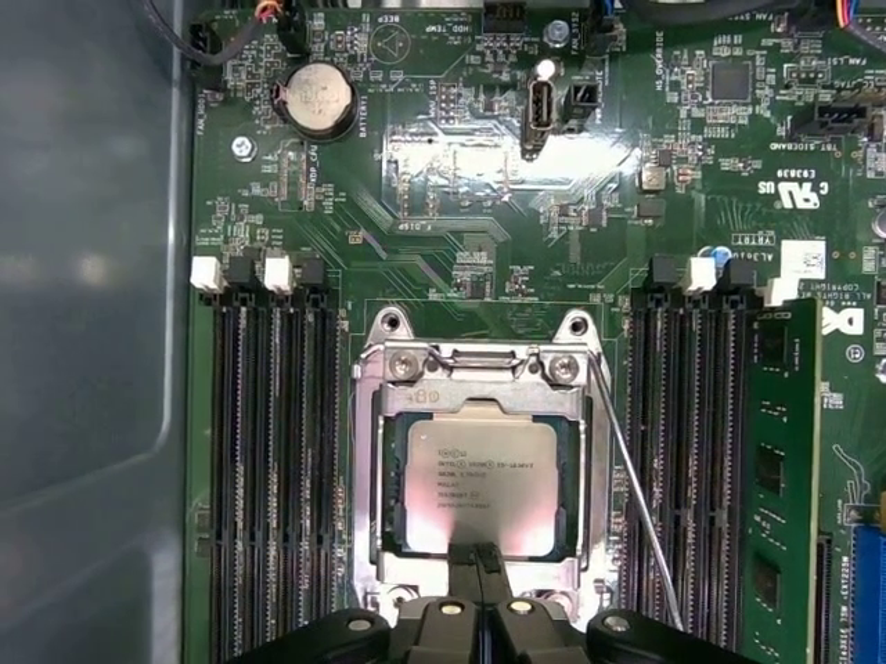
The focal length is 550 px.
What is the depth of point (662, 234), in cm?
16.3
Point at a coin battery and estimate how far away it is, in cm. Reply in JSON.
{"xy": [317, 101], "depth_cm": 16.0}
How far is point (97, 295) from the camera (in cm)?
13.0
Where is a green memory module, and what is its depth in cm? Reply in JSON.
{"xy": [774, 472], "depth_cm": 14.3}
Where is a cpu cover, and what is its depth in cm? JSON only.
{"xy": [373, 472], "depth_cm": 16.3}
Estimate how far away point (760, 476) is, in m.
0.149
